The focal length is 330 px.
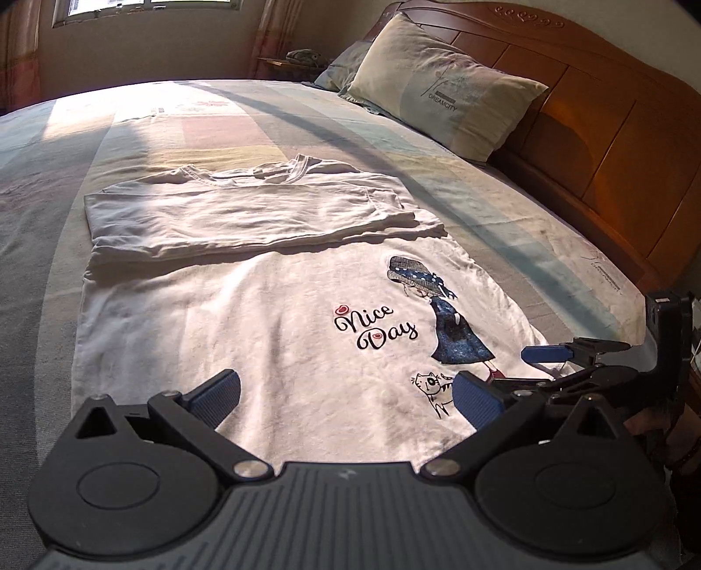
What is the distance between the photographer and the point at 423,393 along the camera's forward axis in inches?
10.07

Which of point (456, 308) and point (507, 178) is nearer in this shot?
point (456, 308)

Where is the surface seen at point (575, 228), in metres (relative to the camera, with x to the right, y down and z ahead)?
(0.651, -0.191, 0.754)

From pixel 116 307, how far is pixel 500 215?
2.196 feet

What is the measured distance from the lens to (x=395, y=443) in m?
0.218

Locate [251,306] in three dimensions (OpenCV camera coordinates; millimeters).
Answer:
(-84, 10, 277)

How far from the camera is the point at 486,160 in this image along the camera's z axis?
0.867m

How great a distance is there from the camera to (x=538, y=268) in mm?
488

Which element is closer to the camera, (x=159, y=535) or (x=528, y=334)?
(x=159, y=535)

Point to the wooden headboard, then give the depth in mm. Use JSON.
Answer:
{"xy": [583, 105], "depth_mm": 665}

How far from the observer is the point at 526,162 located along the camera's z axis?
0.865 m

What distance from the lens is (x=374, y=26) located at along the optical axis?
1.401m

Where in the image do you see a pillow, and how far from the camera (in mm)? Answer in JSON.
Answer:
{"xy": [443, 88], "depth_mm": 832}

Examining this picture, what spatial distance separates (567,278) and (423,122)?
701 millimetres

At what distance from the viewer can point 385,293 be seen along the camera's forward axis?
0.339 m

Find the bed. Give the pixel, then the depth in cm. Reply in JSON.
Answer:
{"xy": [548, 237], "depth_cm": 61.1}

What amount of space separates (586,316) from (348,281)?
1.308 feet

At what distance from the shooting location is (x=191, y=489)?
0.166 feet

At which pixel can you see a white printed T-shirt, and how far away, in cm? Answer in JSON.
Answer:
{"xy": [272, 333], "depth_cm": 26.3}

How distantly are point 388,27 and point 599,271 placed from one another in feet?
3.625
